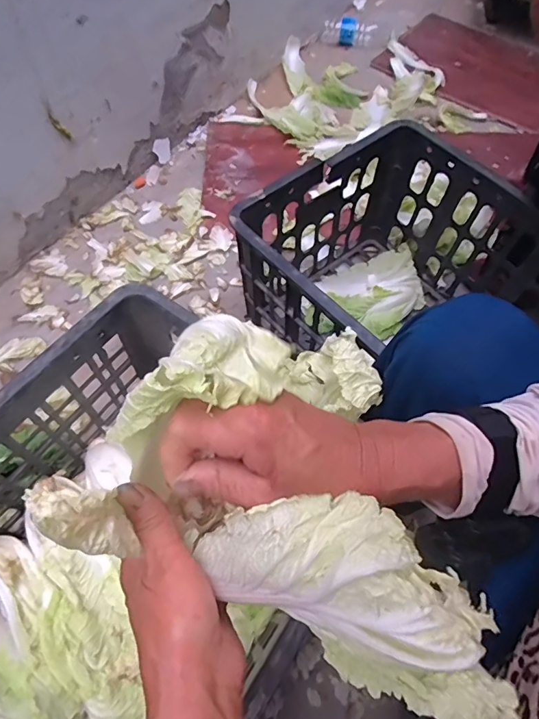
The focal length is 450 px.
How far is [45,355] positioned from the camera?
485 mm

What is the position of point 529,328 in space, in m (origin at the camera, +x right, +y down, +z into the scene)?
(0.184, -0.022, 0.319)

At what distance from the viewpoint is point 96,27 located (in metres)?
0.79

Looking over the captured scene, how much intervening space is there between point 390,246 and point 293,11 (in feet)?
2.91

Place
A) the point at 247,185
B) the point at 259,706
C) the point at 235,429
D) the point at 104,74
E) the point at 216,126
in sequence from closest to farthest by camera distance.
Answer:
the point at 235,429 < the point at 259,706 < the point at 104,74 < the point at 247,185 < the point at 216,126

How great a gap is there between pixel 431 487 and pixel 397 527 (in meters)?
0.04

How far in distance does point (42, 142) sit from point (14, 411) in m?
0.56

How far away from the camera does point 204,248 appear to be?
36.15 inches

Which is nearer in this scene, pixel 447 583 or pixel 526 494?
pixel 447 583

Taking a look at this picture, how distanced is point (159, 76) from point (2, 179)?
41.5 cm

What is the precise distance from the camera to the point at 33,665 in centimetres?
48.4

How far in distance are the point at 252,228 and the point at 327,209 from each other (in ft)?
0.66

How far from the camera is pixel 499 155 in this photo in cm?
106.4

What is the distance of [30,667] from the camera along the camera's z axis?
48.2 cm

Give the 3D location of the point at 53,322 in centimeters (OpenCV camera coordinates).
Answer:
(-39.0, -6.6, 80.8)

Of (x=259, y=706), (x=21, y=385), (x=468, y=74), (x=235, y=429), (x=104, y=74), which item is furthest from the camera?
(x=468, y=74)

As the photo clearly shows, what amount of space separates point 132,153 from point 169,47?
0.22 metres

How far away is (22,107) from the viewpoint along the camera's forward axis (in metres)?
0.74

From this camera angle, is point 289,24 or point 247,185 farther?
point 289,24

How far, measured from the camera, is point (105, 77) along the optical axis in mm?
849

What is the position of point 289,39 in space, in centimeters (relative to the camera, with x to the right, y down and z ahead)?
(5.8, -93.5, 131.5)

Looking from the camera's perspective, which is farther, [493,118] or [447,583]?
[493,118]

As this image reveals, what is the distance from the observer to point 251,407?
218 millimetres
